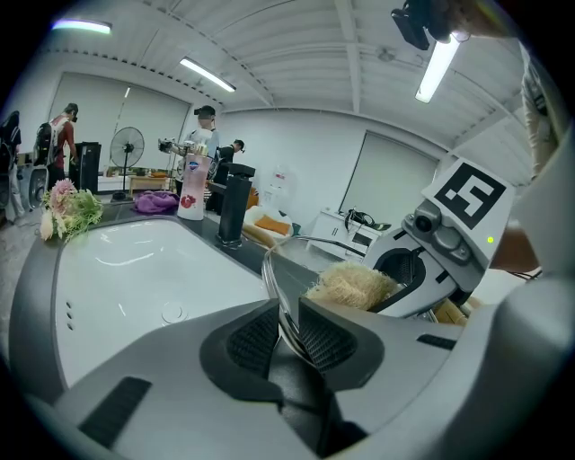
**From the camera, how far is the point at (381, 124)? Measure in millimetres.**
2002 millimetres.

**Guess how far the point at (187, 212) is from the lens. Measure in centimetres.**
33.0 centimetres.

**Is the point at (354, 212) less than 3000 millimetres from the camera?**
Yes.

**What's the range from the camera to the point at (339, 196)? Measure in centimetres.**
262.1 centimetres.

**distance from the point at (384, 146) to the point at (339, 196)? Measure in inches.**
57.1 inches.

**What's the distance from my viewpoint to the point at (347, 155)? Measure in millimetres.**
2418 millimetres.

